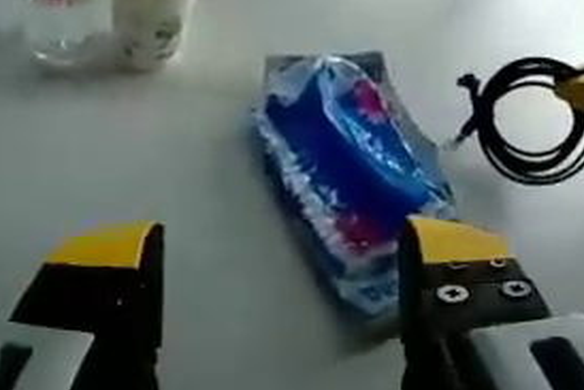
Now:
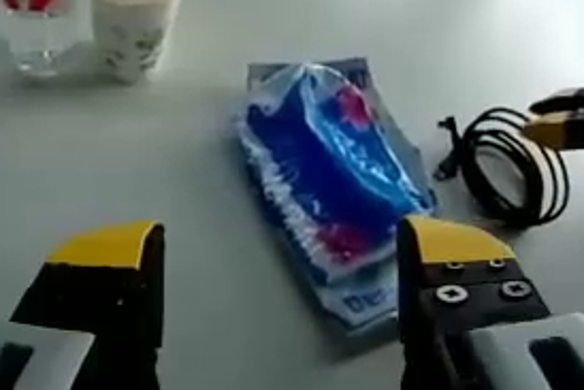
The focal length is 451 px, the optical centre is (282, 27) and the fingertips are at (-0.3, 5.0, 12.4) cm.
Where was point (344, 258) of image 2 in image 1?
[361, 249]
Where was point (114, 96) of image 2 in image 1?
[131, 86]
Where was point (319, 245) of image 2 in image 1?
[337, 235]
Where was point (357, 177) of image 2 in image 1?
[374, 169]
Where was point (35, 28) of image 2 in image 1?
[52, 17]
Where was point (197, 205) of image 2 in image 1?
[213, 195]
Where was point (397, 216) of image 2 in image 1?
[408, 210]
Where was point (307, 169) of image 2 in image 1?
[325, 159]
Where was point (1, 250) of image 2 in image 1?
[16, 237]
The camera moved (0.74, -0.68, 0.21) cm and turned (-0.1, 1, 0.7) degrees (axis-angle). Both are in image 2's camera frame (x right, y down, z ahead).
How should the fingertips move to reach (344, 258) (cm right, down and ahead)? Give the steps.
Same point in image 1: (361, 249)
Lens distortion: too large to triangulate
Depth ≈ 23.3 cm
Right of the camera ≈ 3.5 cm
Down from the camera ≈ 13.3 cm
Offset = (right, down, depth) - fingertips = (3.5, 13.3, 23.3) - (-0.3, 5.0, 12.4) = (3.8, 8.3, 10.9) cm
Between the fingers? no
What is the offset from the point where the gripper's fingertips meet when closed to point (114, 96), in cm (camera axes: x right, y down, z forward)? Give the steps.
Same point in image 1: (131, 86)
Lens distortion: small
With the camera's turn undone = (131, 86) rotated by (0.1, -1, -0.7) degrees = (123, 87)
Disparity in x = 123 - 114 = 9 px, too small to triangulate
Depth ≈ 30.4 cm
Right of the camera ≈ -12.1 cm
Down from the camera ≈ 4.9 cm
Offset = (right, down, depth) - fingertips = (-12.1, 4.9, 30.4) - (-0.3, 5.0, 12.4) = (-11.8, -0.1, 18.0) cm
Between the fingers? no
